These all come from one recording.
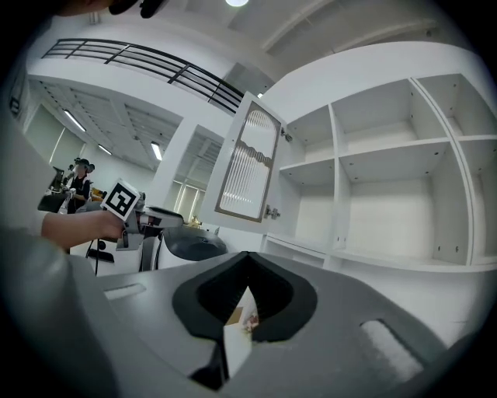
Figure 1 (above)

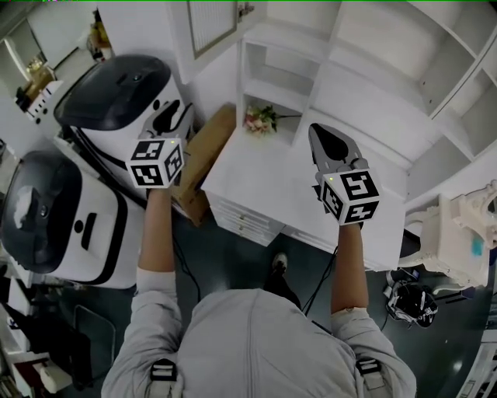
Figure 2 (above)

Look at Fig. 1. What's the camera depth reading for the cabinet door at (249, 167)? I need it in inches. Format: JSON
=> {"answer_in": 18.5}
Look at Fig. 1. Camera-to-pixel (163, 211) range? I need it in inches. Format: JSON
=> {"answer_in": 11.0}
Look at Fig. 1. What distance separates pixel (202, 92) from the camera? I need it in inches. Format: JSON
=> {"answer_in": 58.5}
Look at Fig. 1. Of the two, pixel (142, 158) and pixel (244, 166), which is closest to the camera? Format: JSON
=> {"answer": "pixel (244, 166)"}
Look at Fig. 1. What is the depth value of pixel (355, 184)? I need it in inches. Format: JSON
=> {"answer_in": 17.1}
